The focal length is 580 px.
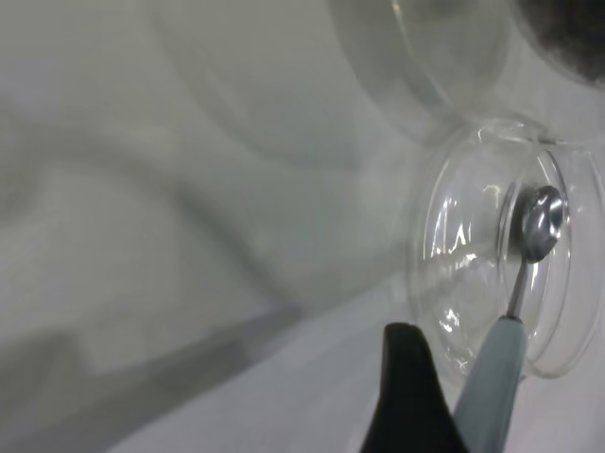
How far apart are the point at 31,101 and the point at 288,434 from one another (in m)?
0.095

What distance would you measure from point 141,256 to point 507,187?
0.139m

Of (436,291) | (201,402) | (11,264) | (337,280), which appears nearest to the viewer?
(11,264)

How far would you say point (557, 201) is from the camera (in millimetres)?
223

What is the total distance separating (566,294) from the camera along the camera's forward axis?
245mm

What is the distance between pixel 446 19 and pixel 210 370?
0.128m

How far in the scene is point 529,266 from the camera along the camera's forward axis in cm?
21.9

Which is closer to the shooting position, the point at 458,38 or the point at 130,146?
the point at 130,146

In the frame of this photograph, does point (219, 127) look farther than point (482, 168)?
No

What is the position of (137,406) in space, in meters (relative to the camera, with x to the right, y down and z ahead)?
(-0.034, 0.035, 0.117)

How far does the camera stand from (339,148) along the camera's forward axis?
0.154 meters

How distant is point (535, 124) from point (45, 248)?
18.2 cm

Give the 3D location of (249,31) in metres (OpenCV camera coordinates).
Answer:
(-0.014, -0.046, 0.134)

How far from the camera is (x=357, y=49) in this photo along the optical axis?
6.20 inches

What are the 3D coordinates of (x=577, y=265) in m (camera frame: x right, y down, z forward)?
(0.115, 0.014, 0.250)

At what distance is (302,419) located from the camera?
0.147 m

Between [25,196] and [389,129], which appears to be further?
[389,129]

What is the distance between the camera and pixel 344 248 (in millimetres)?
156

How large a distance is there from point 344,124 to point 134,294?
0.236 feet

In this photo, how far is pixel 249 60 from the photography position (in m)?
0.134

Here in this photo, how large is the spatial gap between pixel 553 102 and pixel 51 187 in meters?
0.195

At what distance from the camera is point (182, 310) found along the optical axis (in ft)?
0.405

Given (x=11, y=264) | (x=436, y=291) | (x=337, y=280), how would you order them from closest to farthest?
(x=11, y=264) < (x=337, y=280) < (x=436, y=291)
